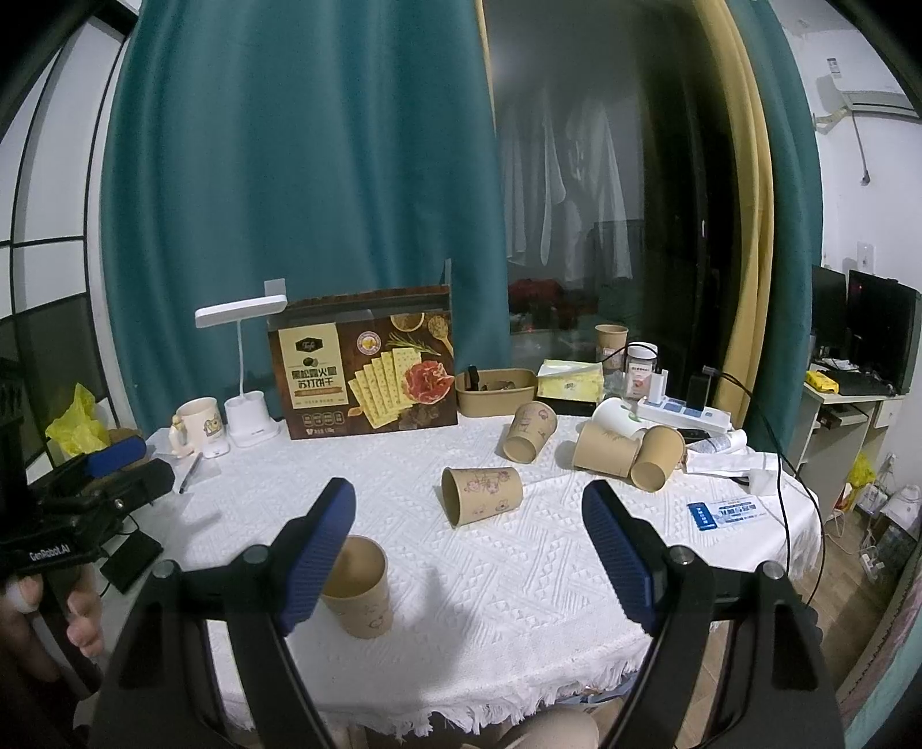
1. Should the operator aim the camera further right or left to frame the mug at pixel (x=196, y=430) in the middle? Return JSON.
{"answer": "left"}
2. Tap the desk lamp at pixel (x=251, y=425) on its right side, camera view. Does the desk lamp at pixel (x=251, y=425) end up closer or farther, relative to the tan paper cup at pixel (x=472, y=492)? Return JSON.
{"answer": "farther"}
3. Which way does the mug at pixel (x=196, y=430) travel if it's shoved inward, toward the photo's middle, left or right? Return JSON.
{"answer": "right"}
